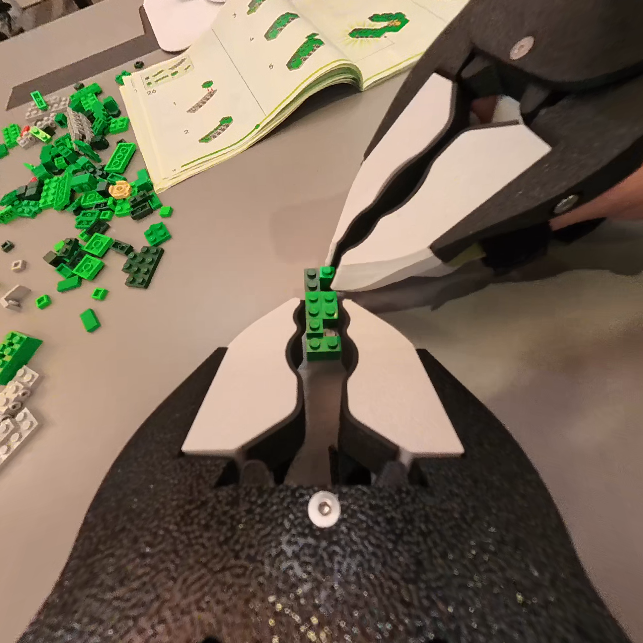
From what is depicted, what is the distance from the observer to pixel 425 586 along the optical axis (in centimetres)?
4.1

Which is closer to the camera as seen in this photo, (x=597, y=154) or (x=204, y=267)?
(x=597, y=154)

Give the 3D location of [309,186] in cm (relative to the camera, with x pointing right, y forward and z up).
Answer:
(-0.8, 19.8, 9.9)

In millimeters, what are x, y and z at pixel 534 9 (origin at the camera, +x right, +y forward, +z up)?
(64, 81, 94)

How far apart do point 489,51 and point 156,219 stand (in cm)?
21.9

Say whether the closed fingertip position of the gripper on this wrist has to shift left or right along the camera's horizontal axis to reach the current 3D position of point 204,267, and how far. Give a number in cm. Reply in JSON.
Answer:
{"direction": "left", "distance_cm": 8.1}

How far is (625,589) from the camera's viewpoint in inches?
4.01

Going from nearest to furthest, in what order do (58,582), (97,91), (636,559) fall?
(58,582) < (636,559) < (97,91)

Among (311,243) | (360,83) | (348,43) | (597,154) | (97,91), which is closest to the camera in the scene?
(597,154)

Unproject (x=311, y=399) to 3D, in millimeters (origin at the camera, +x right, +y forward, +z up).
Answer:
(-5, 144, -42)

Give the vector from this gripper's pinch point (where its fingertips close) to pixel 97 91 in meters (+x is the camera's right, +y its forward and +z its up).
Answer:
(-0.239, 0.143, 0.235)

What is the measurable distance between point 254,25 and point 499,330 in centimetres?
33.0

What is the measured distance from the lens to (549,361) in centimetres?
13.4

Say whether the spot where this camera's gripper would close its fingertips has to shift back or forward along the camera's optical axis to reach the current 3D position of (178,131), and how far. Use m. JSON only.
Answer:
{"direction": "forward", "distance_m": 0.097}

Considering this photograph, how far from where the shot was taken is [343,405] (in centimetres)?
7.5

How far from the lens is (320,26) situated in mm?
264

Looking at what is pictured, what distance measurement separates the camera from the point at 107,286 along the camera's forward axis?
0.192 metres

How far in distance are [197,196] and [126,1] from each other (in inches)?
15.68

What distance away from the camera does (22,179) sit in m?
0.252

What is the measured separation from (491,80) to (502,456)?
0.410 feet

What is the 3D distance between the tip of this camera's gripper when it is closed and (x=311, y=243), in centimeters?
5.7

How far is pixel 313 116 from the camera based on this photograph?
0.225 meters

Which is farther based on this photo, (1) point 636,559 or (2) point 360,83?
(2) point 360,83

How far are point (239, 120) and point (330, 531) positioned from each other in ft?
0.945

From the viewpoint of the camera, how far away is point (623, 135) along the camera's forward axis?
0.066m

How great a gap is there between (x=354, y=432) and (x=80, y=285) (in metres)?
0.228

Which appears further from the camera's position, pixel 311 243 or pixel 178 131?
pixel 178 131
